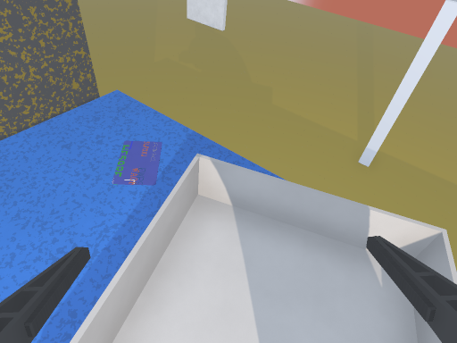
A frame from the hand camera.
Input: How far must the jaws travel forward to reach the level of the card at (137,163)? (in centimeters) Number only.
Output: 28.1
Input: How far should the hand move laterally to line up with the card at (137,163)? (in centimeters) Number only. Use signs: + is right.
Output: -11.7
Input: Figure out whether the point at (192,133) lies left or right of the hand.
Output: left
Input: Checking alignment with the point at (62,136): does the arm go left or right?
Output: left
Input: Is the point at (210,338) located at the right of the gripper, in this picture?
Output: no
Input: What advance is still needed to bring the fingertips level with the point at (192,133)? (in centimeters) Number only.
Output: 35.3
